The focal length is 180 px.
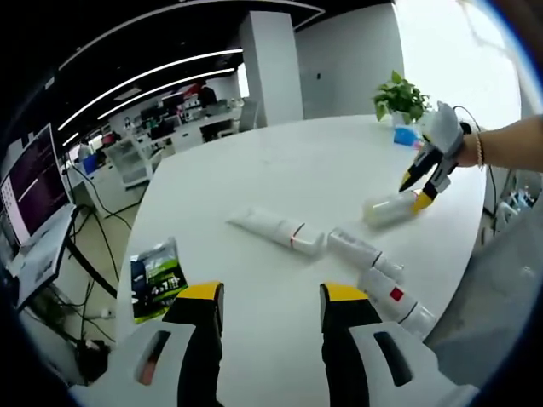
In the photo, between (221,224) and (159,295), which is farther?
(221,224)

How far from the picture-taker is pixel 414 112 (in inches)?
26.34

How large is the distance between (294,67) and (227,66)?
281.5 cm

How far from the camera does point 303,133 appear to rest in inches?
34.34

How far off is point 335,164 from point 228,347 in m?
0.510

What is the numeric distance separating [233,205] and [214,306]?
0.325 m

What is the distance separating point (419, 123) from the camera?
707 mm

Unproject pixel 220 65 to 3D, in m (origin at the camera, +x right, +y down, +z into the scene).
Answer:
(-1.481, -3.955, 3.908)

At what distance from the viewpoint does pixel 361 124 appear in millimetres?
994

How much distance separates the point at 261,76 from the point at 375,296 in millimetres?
3010

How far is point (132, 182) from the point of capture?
1478mm

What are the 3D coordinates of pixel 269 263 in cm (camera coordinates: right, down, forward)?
(-0.3, 8.8, 25.6)

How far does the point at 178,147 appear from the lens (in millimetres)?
2038

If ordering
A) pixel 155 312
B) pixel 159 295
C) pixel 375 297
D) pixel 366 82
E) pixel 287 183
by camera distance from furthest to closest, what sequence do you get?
pixel 366 82
pixel 287 183
pixel 159 295
pixel 155 312
pixel 375 297

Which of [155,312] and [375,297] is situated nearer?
[375,297]

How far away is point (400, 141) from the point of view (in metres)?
0.630

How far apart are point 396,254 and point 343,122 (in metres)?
1.106

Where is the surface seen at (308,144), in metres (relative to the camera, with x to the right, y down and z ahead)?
(0.149, -0.242, 0.702)

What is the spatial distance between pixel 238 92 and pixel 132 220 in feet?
14.472

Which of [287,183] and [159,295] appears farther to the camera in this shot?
[287,183]

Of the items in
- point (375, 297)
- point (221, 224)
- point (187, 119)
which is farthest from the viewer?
point (187, 119)

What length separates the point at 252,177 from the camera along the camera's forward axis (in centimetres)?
50.0

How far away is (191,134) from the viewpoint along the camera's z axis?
2.041 metres
